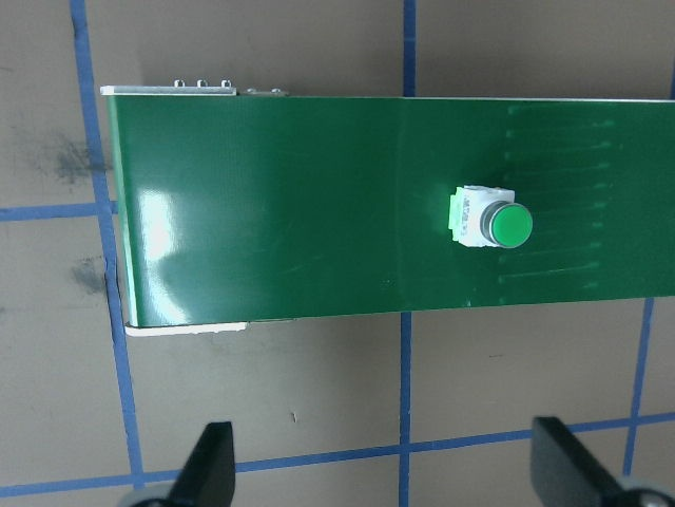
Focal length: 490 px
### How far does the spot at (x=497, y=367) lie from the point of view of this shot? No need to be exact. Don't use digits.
Eighteen inches.

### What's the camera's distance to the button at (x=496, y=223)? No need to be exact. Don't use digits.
Twelve inches.

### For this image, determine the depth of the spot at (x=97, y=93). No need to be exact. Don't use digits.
Fourteen inches.

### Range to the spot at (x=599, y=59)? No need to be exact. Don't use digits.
Sixteen inches.

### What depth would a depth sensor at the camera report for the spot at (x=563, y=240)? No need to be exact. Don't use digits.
Fourteen inches.

